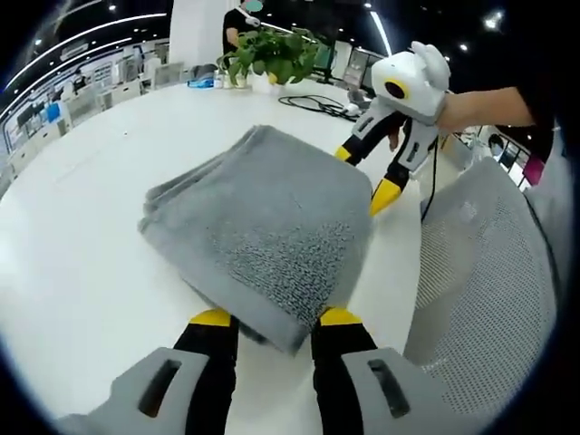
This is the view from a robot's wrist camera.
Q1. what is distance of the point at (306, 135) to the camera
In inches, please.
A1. I'd say 14.3 inches.

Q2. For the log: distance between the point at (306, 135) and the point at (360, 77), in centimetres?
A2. Roughly 669.4 centimetres.

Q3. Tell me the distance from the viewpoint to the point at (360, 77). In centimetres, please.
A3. I'd estimate 463.7 centimetres.

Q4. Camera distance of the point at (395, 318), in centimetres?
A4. Approximately 13.8 centimetres.

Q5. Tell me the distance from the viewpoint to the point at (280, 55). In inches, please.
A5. The point at (280, 55) sits about 18.2 inches away.

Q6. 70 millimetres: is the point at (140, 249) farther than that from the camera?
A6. yes

